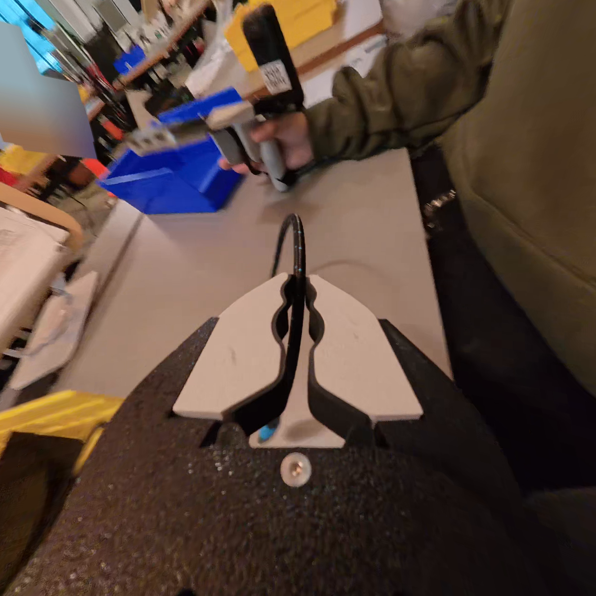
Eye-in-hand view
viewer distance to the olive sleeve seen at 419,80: 29.7 cm
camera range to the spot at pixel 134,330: 39.8 cm
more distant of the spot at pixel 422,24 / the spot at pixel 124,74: the spot at pixel 124,74
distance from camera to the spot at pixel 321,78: 54.9 cm
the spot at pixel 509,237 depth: 18.2 cm
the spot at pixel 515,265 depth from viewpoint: 18.3 cm
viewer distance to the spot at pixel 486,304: 22.6 cm
